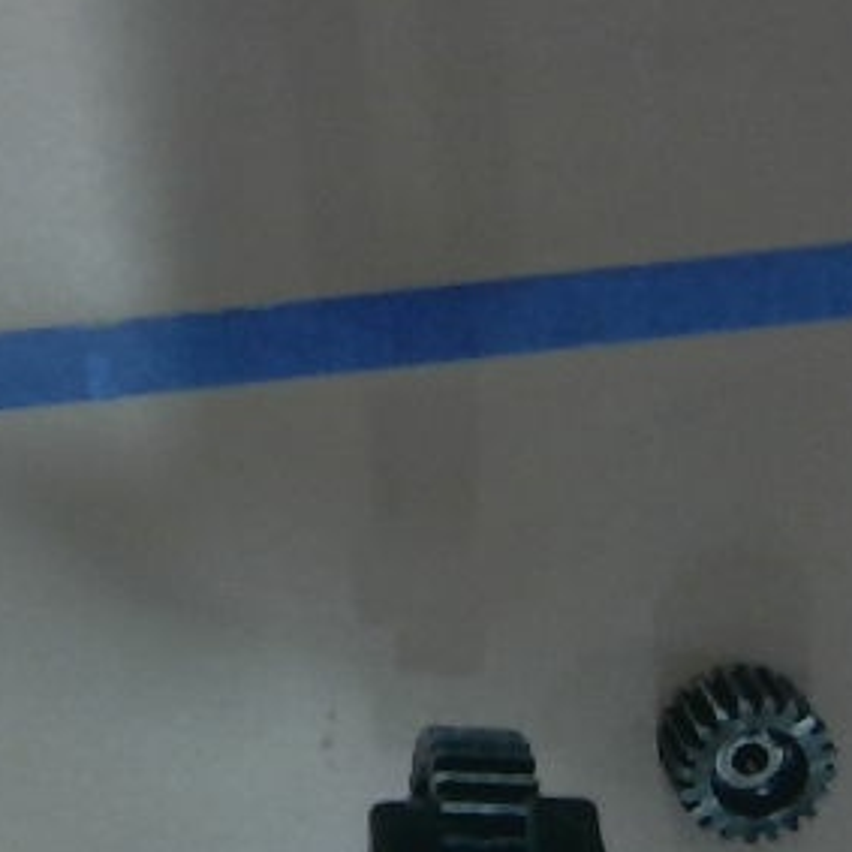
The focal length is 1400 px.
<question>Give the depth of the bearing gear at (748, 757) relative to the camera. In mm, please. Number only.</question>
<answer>189</answer>
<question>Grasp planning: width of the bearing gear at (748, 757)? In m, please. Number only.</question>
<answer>0.021</answer>
